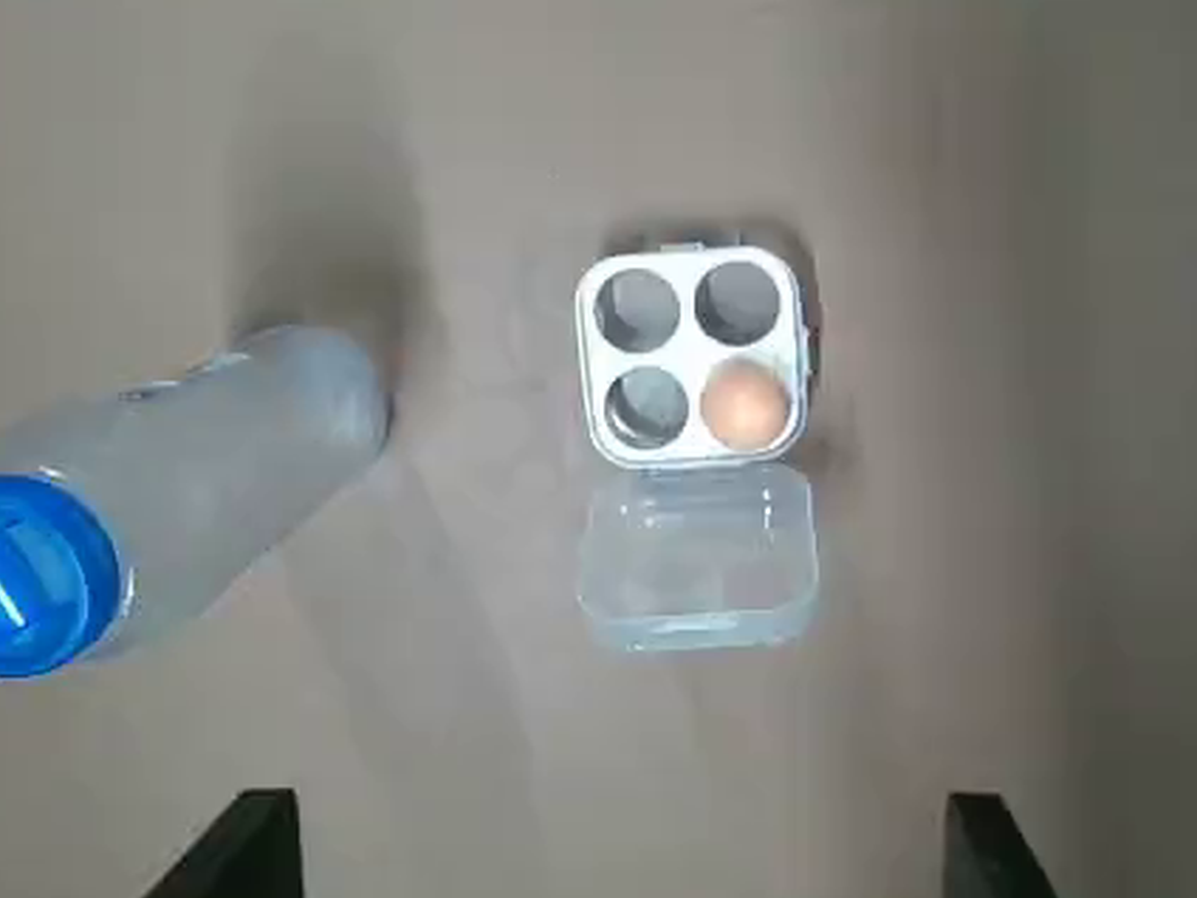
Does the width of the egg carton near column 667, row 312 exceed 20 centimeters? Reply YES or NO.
NO
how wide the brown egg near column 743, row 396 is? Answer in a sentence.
The breadth of the brown egg near column 743, row 396 is about 4.1 centimeters.
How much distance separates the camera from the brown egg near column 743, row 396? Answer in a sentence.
The image puts the brown egg near column 743, row 396 at a depth of 50.7 centimeters.
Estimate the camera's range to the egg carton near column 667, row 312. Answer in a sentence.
The z-distance from the camera to the egg carton near column 667, row 312 is 52.5 centimeters.
